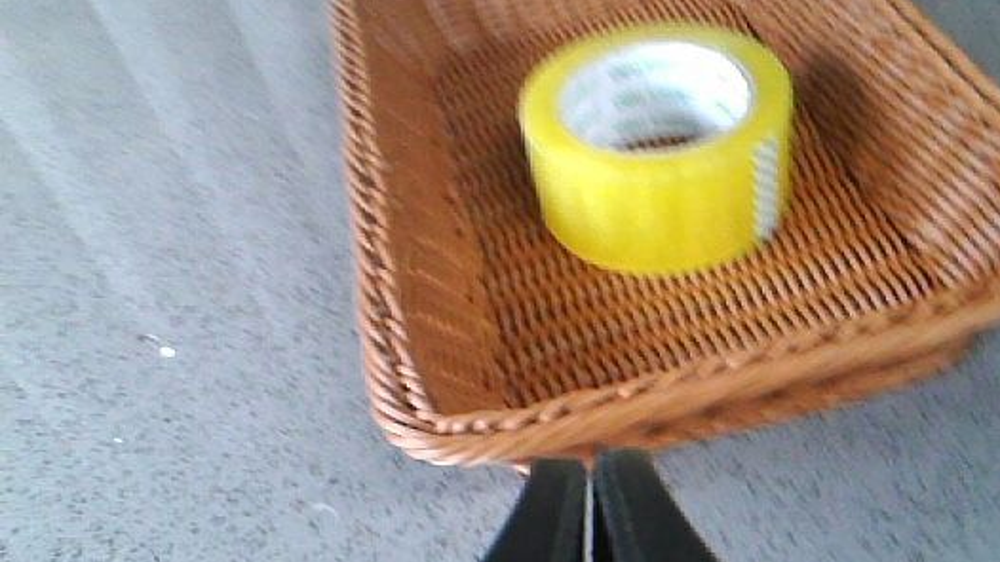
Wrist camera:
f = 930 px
Q: Before I do anything, I need to know how wide the tape at pixel <656, 124> is. Report lengths in meters.
A: 0.101 m
Q: At what distance from the camera does the tape at pixel <656, 124> appear, in meters?
A: 0.424 m
